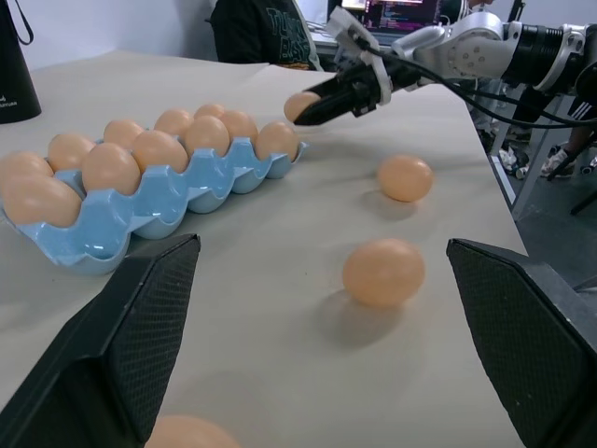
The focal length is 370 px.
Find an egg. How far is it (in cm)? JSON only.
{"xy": [110, 167], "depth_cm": 25.6}
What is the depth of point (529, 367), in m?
0.069
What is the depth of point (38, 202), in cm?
22.1
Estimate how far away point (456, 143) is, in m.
0.453
